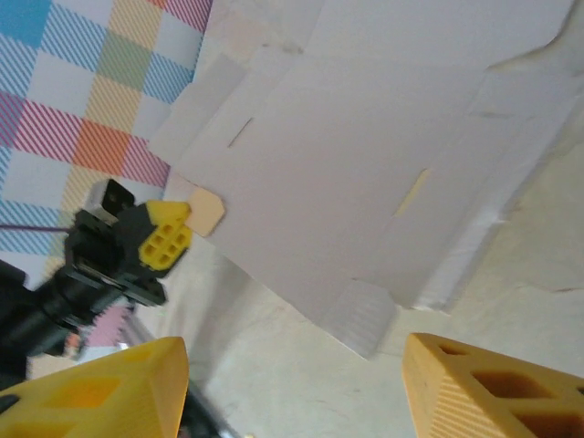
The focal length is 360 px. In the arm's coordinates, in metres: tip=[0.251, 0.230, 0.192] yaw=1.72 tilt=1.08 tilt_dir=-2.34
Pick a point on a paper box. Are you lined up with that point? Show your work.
Paper box: pixel (365, 155)
Going straight down, the gripper lands at: (532, 343)
Gap right in the picture ≈ -0.075 m
Gap up in the picture ≈ 0.139 m
Picture right, in the arm's axes = (cos(yaw), sin(yaw)) = (cos(1.72), sin(1.72)) = (-0.149, 0.989)
Picture up, in the arm's axes = (-sin(yaw), cos(yaw)) = (-0.989, -0.149)
Move = gap right * picture right + gap up * picture up = -0.075 * (-0.149, 0.989) + 0.139 * (-0.989, -0.149) = (-0.126, -0.095) m
New position = tip + move = (0.251, 0.230) + (-0.126, -0.095) = (0.125, 0.135) m
Length of the move = sqrt((-0.126)^2 + (-0.095)^2) = 0.158 m
Lined up (within 0.02 m)? 0.158 >= 0.02, so no
